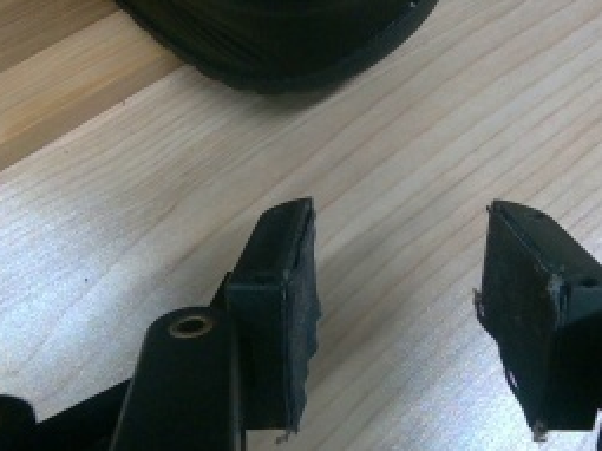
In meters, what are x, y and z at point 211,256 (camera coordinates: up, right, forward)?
(-0.009, -0.025, 0.147)

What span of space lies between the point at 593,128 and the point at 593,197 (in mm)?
24

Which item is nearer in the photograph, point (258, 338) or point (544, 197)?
point (258, 338)

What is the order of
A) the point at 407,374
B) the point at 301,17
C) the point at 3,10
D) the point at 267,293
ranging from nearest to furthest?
the point at 267,293
the point at 301,17
the point at 407,374
the point at 3,10

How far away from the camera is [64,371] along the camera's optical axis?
13.9cm

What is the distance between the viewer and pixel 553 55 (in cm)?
16.4

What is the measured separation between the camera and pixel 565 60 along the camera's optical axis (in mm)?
164

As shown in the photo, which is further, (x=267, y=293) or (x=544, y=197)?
(x=544, y=197)

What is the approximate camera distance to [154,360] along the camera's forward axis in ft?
0.223

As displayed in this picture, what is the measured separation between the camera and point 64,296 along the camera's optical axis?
145 millimetres

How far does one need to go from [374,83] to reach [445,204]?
4.5cm

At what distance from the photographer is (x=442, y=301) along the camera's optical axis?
0.143 m

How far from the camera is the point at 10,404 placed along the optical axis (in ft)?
0.211

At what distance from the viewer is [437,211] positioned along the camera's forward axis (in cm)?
15.0

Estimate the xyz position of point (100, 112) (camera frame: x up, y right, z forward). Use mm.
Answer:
(33, -59, 158)

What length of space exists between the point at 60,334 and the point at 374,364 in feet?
0.275

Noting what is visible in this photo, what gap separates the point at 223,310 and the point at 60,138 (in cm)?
10.6
